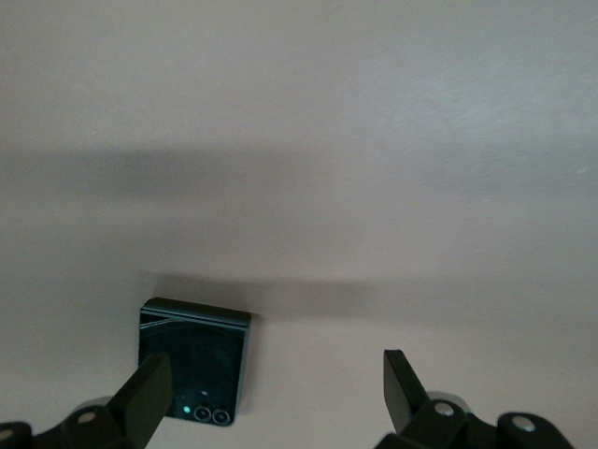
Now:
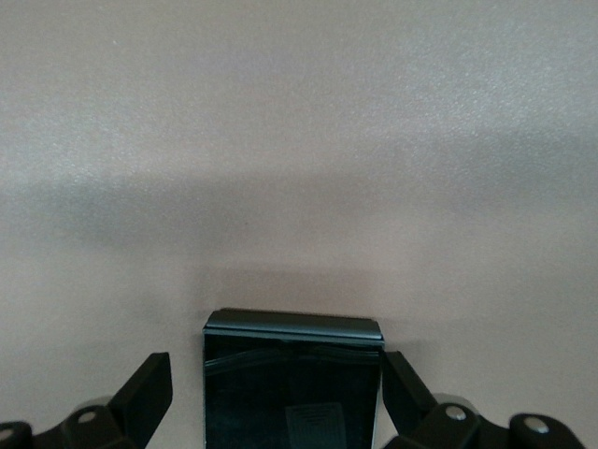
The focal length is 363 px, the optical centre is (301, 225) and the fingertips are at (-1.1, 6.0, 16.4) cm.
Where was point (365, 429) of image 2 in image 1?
[233, 383]
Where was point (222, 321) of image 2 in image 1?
[153, 306]
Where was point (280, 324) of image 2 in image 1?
[191, 311]
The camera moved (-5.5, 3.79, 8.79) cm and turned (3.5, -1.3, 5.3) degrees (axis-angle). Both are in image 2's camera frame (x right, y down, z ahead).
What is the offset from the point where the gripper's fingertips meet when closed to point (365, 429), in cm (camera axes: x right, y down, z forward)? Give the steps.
Match in image 1: (233, 383)
Lens distortion: small
Without the rotation = (233, 383) rotated by (-3.5, 1.3, -5.3) degrees = (256, 415)
Shift in x = 256 − 365 = -109 px
Pixels from centre = 256 − 301 = -45 px
Depth = (focal length × move right − pixels from centre × move ahead) / shift = (363 × (-5.5) − (-45) × 8.79) / (-109) = (-1996.5 − (-395.55)) / (-109) = -1600.95 / (-109) = 14.7 cm
Right of the camera = (x − centre x) × depth / focal length = (365 − 301) × 14.7 / 363 = 2.6 cm
Down from the camera = (y − centre y) × depth / focal length = (429 − 225) × 14.7 / 363 = 8.3 cm
Offset = (right, down, depth) − fingertips = (2.6, 8.3, 14.7) − (-1.1, 6.0, 16.4) = (3.7, 2.3, -1.7) cm
Between the fingers? no
